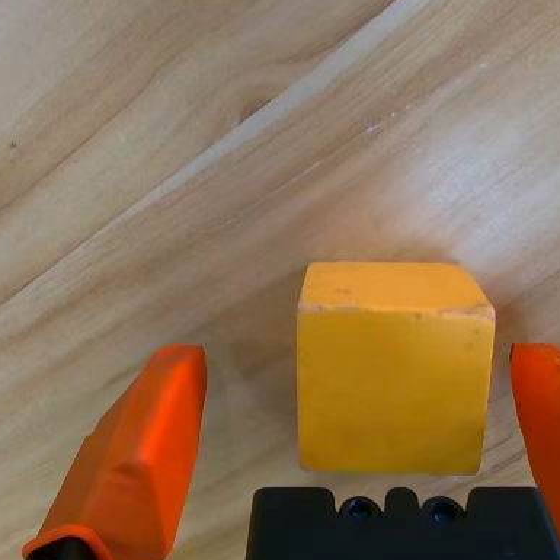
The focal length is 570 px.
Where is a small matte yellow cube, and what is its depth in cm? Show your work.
Location: (393, 368)
Edges: (298, 366), (491, 369)
Size in the image = sqrt((491 - 298)^2 + (369 - 366)^2) = 193 px
Actual size: about 4.0 cm
Distance from the camera = focal length * actual size / size in the image = 570 * 4.0 / 193 = 11.8 cm
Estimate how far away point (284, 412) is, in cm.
16.7
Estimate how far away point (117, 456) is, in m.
0.100
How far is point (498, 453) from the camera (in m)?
0.170
